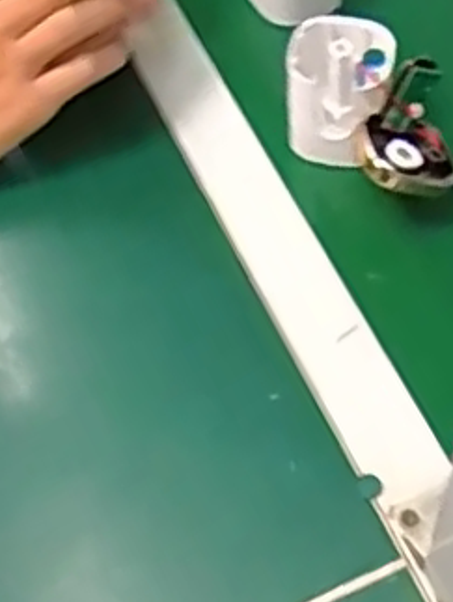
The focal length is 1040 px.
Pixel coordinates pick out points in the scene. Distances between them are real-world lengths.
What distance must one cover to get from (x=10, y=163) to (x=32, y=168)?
13 mm

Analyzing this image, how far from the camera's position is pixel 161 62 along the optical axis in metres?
0.635

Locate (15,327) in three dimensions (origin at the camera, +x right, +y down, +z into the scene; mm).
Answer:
(-112, 14, 565)

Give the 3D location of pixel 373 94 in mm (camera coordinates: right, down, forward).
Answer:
(79, -111, 560)

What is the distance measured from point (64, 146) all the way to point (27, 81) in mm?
53

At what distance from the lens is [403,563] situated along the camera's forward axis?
0.458 metres

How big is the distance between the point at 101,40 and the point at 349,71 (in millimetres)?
135

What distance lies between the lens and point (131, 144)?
0.607 meters

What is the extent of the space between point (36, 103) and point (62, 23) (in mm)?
46

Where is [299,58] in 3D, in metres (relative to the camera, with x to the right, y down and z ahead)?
(0.040, -0.133, 0.572)

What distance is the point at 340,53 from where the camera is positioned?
1.867 ft

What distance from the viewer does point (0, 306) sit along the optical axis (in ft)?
1.867

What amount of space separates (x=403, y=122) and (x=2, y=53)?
0.215 metres

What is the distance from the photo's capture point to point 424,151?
57.2 centimetres

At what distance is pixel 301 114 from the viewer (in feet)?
1.943

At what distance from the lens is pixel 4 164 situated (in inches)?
23.54

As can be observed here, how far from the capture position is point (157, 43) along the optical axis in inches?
24.73
